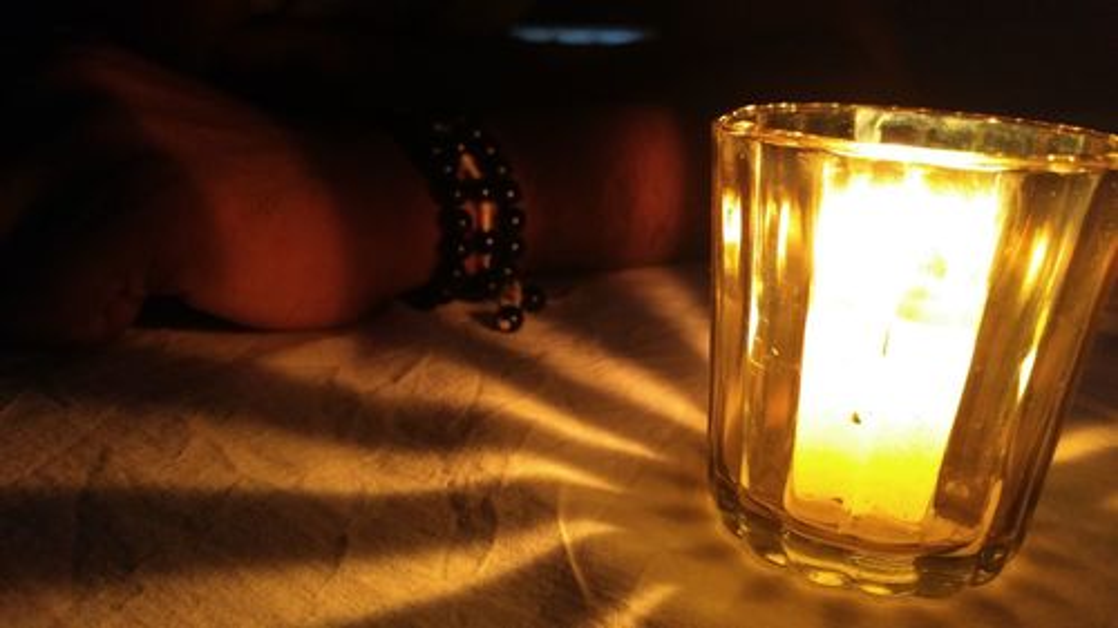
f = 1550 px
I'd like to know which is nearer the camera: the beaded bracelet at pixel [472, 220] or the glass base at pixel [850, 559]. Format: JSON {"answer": "glass base"}
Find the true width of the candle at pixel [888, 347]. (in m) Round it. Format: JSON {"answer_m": 0.03}
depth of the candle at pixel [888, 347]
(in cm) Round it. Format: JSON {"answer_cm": 27}
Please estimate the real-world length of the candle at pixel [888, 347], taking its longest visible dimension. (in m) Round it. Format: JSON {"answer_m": 0.06}
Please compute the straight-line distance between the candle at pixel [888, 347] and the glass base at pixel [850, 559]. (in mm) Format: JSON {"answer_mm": 37}
